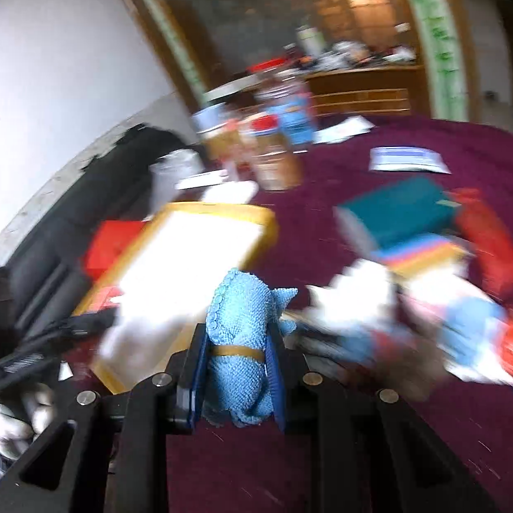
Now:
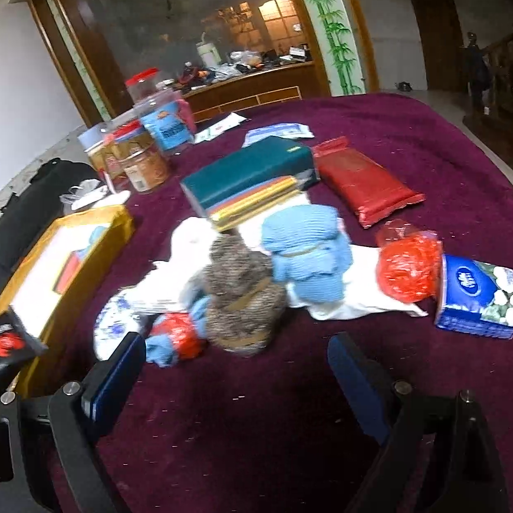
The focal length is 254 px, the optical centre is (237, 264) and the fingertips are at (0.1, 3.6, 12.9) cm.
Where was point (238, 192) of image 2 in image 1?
[406, 239]
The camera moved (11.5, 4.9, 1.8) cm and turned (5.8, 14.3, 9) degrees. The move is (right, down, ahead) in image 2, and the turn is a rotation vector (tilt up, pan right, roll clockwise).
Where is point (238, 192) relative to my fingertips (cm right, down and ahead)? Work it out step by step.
Match in image 1: (406, 239)
Lens distortion: too large to triangulate
Estimated depth ≈ 25.0 cm
Right of the camera ≈ 0.1 cm
Down from the camera ≈ -7.3 cm
From the fingertips = (right, down, depth) - fingertips = (0.1, -7.3, 25.0) - (0.1, 3.6, 12.9) = (0.0, -10.9, 12.1) cm
If I closed now, would that point be between the fingertips? no
